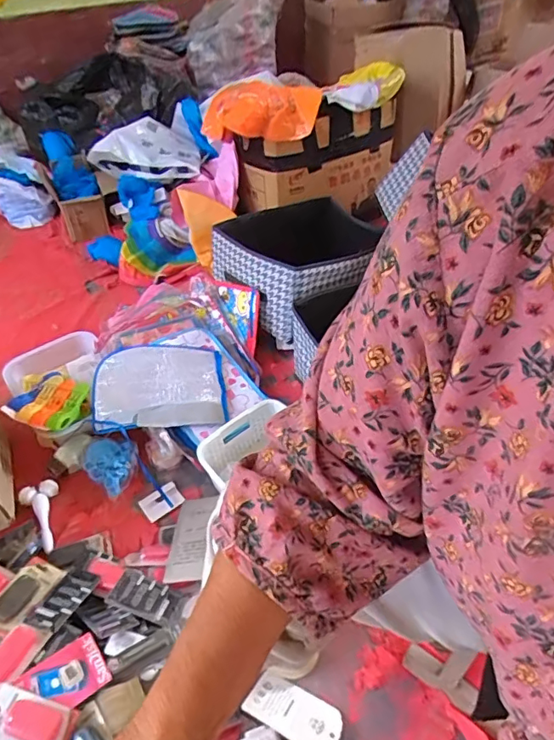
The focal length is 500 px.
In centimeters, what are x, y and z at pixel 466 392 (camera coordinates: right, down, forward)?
(8.9, 1.1, 23.2)

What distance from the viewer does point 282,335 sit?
114.3 centimetres

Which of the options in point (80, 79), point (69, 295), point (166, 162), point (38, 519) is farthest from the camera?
point (80, 79)

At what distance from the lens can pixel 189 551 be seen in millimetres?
795

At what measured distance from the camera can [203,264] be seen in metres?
1.475

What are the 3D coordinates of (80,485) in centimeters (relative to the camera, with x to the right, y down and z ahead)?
(-37.2, 21.8, 94.0)

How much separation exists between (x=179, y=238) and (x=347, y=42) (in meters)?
1.620

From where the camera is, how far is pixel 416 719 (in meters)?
0.659

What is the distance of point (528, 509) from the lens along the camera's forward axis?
216mm

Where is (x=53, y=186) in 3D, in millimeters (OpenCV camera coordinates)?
(-717, -588, 1598)

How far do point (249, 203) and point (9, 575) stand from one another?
115.4 cm

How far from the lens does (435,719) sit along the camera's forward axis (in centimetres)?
65.6

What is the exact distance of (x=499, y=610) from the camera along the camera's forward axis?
0.851 feet

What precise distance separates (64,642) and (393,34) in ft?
6.116

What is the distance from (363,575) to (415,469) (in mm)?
101

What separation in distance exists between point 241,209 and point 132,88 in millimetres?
902

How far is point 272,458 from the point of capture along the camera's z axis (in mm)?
342

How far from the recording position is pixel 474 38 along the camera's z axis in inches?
92.11

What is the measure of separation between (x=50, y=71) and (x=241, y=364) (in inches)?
77.26

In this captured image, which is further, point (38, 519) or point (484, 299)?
point (38, 519)

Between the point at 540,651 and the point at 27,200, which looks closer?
the point at 540,651

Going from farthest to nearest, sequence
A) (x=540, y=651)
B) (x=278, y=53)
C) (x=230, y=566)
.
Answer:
(x=278, y=53)
(x=230, y=566)
(x=540, y=651)

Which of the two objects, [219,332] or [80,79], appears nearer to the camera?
[219,332]
